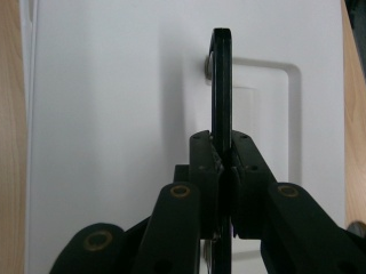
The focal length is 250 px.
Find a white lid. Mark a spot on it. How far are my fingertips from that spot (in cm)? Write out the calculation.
Where the fingertips would meet: pixel (217, 151), depth ≈ 11.2 cm
White lid: pixel (115, 114), depth ≈ 16.2 cm
Ahead = object depth − fingertip depth = 16.2 − 11.2 = 5.0 cm
Right of the fingertips ≈ -6.2 cm
Down from the fingertips ≈ -2.1 cm
Straight-line distance = √(ahead² + right² + down²) = √(5.0² + (-6.2)² + (-2.1)²) = 8.2 cm
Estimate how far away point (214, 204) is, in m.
0.080
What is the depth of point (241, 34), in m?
0.189
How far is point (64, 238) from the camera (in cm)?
14.7
